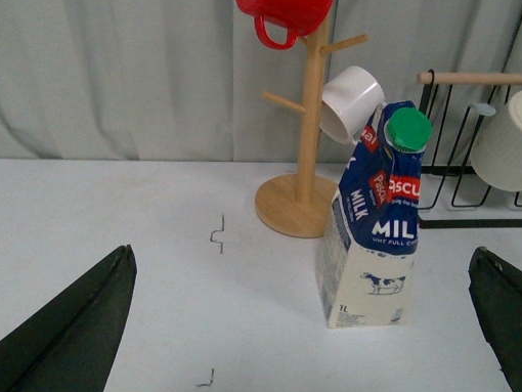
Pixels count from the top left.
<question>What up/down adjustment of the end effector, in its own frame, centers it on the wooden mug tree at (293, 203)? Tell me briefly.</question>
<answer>It's 23 cm down in the gripper's frame.</answer>
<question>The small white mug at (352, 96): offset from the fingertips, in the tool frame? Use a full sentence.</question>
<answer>The gripper should go 10 cm right, 9 cm down and 35 cm forward.</answer>
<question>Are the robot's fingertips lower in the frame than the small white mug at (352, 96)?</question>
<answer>Yes.</answer>
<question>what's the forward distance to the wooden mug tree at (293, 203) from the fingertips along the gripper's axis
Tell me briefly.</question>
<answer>I'd say 35 cm.</answer>
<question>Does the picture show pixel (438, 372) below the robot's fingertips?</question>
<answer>Yes.</answer>
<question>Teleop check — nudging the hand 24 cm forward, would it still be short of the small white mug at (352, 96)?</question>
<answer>Yes</answer>
